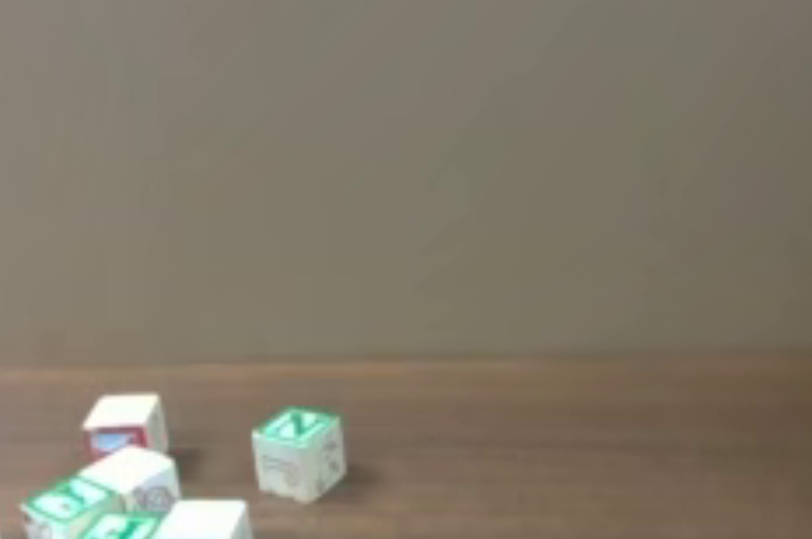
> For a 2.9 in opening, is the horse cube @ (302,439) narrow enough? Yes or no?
Yes.
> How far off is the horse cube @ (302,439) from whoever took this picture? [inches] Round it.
20 in.
